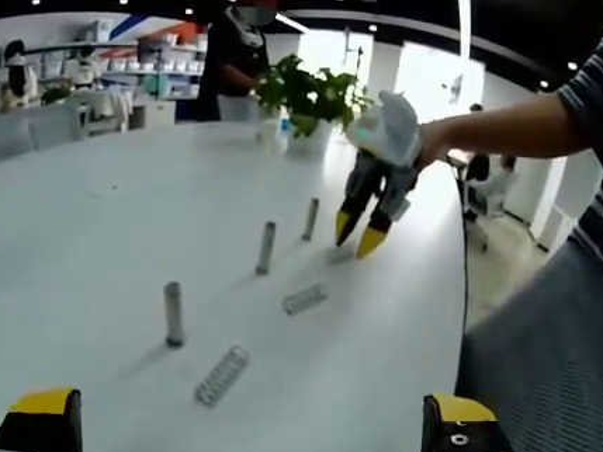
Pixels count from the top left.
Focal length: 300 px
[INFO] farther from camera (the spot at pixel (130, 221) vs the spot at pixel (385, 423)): The spot at pixel (130, 221)
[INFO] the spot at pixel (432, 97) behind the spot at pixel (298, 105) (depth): 344.4 centimeters
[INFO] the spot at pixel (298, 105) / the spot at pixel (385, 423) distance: 88.8 centimeters
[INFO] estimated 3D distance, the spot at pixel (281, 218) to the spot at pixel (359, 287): 18.2 centimeters
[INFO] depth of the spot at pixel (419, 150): 33.2 centimeters
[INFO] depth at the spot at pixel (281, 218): 46.4 centimeters
